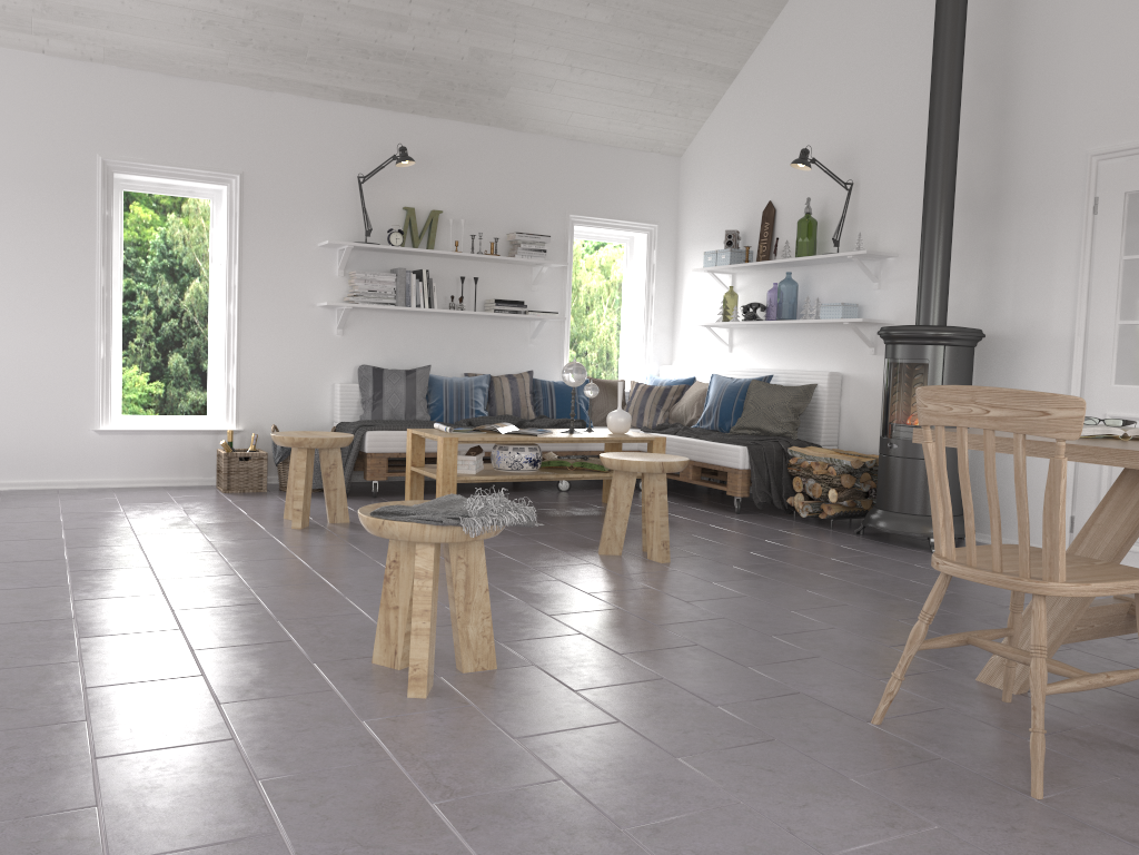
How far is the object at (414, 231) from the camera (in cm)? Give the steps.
Endpoints: (414, 208), (414, 248)
Actual size ≈ 28.6 cm
Apparent size = 248 - 208 = 40 px
Focal length ≈ 990 px
Distance from the camera = focal length × actual size / apparent size = 990 × 28.6 / 40 = 707.9 cm
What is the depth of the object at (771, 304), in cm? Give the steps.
Endpoints: (773, 283), (772, 321)
Actual size ≈ 26.0 cm
Apparent size = √((773 - 772)² + (321 - 283)²) = 38 px
Distance from the camera = focal length × actual size / apparent size = 990 × 26.0 / 38 = 677.4 cm
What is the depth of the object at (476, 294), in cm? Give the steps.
Endpoints: (475, 276), (475, 311)
Actual size ≈ 25.6 cm
Apparent size = 311 - 276 = 35 px
Distance from the camera = focal length × actual size / apparent size = 990 × 25.6 / 35 = 724.1 cm
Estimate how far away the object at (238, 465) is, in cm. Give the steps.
Endpoints: (216, 468), (267, 468)
Actual size ≈ 33.0 cm
Apparent size = 267 - 216 = 51 px
Distance from the camera = focal length × actual size / apparent size = 990 × 33.0 / 51 = 640.6 cm
